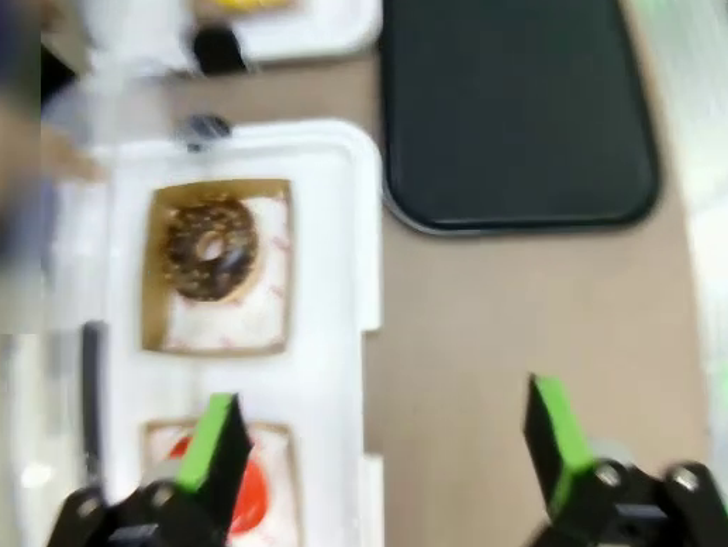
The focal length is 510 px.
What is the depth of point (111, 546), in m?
0.089
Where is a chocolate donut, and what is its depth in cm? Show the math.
Position in the image: (211, 248)
Edge pixels: (211, 200), (211, 300)
Size in pixels = 300 - 200 = 100 px
Physical size: about 8.4 cm
Depth = focal length * physical size / size in pixels = 510 * 8.4 / 100 = 42.8 cm
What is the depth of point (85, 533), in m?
0.083
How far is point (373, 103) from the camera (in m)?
0.463
